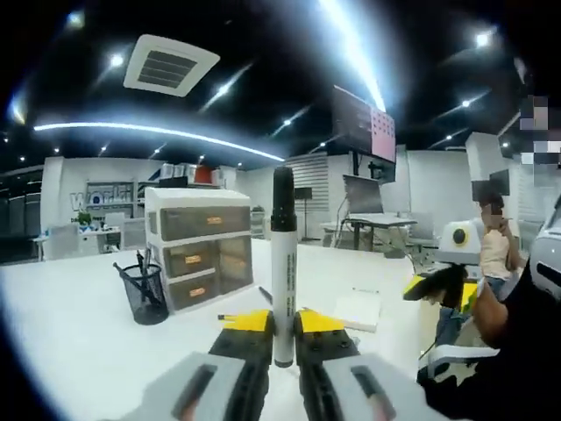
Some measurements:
Q1. How far does the camera sit from the surface at (414, 250) in metres?
A1. 3.06

Q2. Looking at this photo, is the surface at (222, 270) or the surface at (332, 218) farther from where the picture was taken?
A2. surface at (332, 218)

Q3. Need depth of the surface at (190, 153) from the camera. I need it in metres.
A3. 4.51

Q4. Is the surface at (299, 174) nearer to the camera than the surface at (432, 182), or the other way round?
A4. surface at (432, 182)

Q5. What distance separates the surface at (411, 287) from the camera in metres?
A5. 0.17

